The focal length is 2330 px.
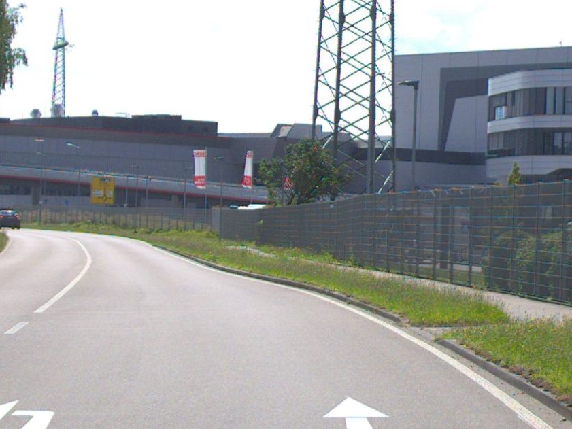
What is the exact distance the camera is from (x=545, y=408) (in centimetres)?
1826

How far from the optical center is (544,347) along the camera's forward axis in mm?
22596

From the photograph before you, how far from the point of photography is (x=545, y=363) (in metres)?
21.3

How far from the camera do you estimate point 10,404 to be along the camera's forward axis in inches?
738

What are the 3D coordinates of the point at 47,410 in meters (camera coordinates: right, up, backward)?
(-1.85, -1.51, -18.07)

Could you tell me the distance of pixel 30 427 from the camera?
1677 centimetres

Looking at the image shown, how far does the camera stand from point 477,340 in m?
26.0

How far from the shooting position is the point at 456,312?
32.1 m

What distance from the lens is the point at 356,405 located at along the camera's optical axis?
18.5m

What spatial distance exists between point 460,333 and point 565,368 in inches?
306

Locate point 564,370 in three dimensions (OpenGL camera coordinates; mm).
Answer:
(2406, -1340, -20075)

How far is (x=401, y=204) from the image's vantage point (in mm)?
63790

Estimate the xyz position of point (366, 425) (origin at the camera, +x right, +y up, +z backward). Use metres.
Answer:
(0.58, -1.51, -16.83)
